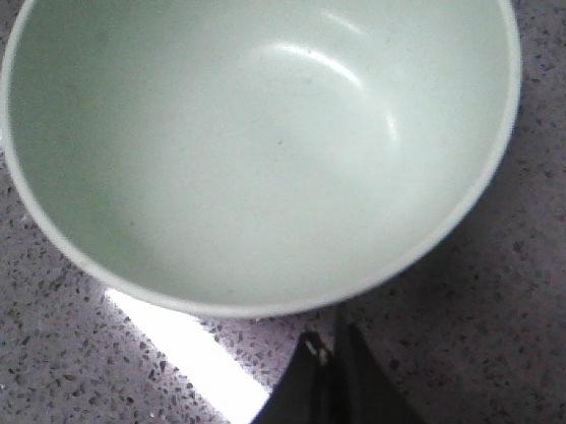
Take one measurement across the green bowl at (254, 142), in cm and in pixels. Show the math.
Physical size ≈ 11.5 cm
Opposite edges: (7, 158), (500, 158)
Size in the image = 500 - 7 = 493 px
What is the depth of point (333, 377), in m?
0.097
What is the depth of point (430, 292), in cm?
15.9
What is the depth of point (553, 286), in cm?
15.7
